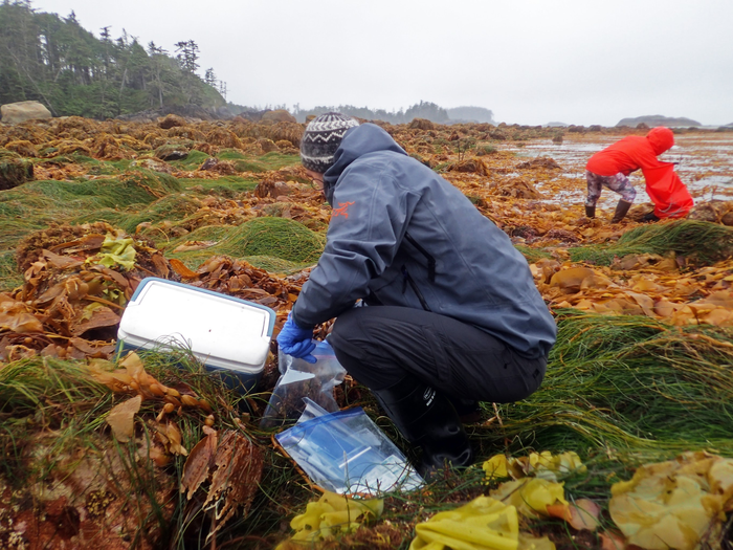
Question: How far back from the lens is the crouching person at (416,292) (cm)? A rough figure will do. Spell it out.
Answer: one hundred twenty-seven centimetres

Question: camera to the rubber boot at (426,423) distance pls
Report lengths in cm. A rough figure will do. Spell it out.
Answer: one hundred twenty-eight centimetres

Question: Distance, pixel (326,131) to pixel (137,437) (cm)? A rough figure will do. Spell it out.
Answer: eighty-nine centimetres

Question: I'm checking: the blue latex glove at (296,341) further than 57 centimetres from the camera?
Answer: yes

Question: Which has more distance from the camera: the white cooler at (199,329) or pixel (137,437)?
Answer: the white cooler at (199,329)

